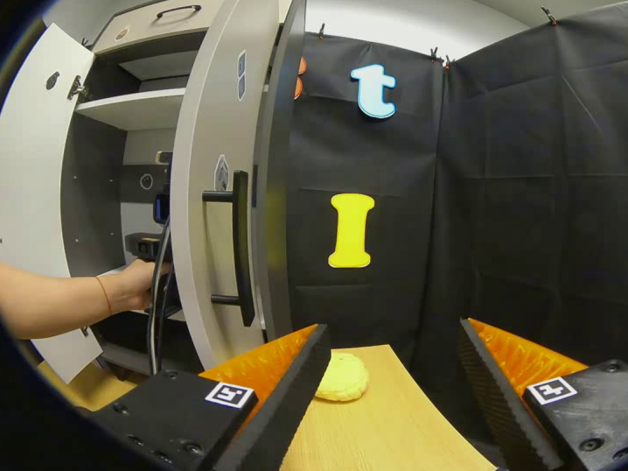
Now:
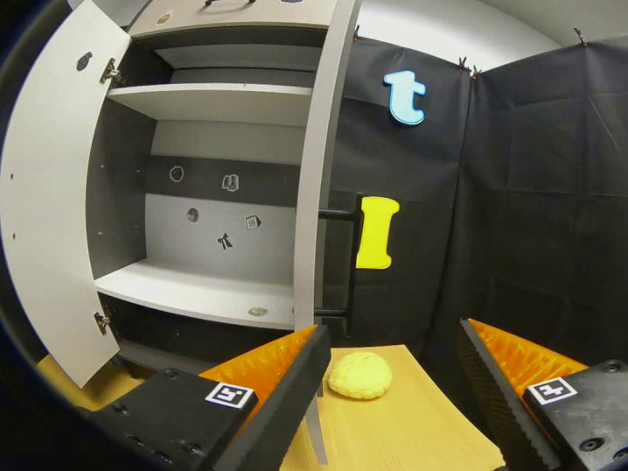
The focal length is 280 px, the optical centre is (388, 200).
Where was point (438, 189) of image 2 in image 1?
[415, 182]
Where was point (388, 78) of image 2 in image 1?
[355, 73]
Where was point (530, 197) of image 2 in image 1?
[508, 184]
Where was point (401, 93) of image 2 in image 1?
[369, 87]
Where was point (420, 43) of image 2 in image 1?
[390, 37]
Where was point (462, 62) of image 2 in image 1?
[433, 53]
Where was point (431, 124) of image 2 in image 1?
[404, 117]
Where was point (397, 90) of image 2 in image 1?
[365, 85]
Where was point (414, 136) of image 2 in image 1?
[386, 130]
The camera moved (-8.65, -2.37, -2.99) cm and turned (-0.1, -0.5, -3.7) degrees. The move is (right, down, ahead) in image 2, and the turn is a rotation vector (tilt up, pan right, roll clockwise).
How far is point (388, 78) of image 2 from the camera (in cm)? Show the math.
Same point in image 1: (355, 73)
Lens distortion: too large to triangulate
Estimated depth: about 108.5 cm
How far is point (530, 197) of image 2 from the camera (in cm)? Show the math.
Same point in image 1: (508, 184)
Lens distortion: too large to triangulate
Estimated depth: about 88.2 cm
